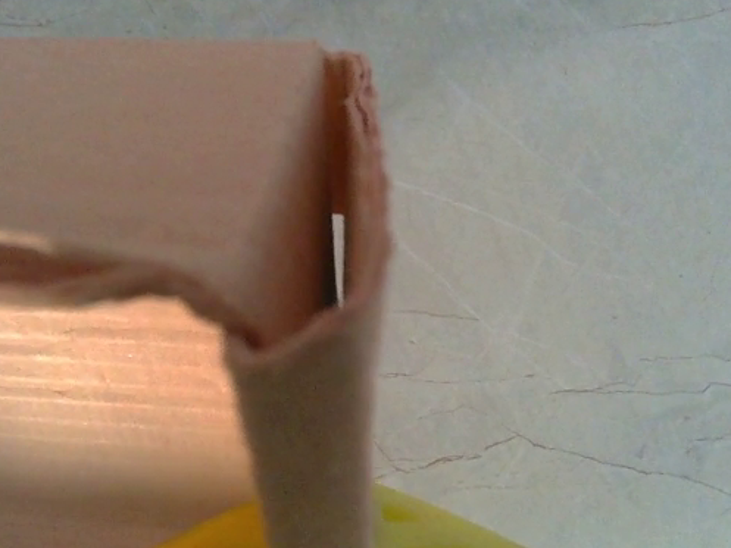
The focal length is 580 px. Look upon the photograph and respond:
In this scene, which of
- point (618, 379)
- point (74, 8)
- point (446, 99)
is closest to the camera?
point (74, 8)

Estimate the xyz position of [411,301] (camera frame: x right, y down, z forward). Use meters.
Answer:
(0.012, 0.007, 0.150)

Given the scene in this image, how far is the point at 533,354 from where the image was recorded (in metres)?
0.160

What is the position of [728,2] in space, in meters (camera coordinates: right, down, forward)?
(0.095, -0.072, 0.161)

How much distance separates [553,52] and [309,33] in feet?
0.205

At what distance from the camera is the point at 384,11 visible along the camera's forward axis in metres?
0.139

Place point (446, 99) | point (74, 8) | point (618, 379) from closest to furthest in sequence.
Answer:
point (74, 8)
point (446, 99)
point (618, 379)

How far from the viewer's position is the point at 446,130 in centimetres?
14.7

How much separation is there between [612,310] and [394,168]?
74 millimetres

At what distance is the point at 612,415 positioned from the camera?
169 mm

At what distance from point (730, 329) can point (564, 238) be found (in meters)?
0.062

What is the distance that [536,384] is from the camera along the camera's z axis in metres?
0.162

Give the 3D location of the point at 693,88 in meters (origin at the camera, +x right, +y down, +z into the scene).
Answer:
(0.088, -0.049, 0.162)

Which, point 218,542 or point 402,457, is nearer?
point 218,542

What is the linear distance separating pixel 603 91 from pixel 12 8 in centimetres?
14.2

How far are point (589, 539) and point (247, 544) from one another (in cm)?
13.9

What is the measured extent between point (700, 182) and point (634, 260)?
0.093ft

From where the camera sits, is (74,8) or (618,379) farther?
(618,379)

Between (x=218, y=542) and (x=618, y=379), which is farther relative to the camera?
(x=618, y=379)

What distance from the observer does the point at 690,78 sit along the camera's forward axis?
0.529 feet

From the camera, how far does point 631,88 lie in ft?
0.516

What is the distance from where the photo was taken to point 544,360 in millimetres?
161

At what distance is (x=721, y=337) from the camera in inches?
6.86
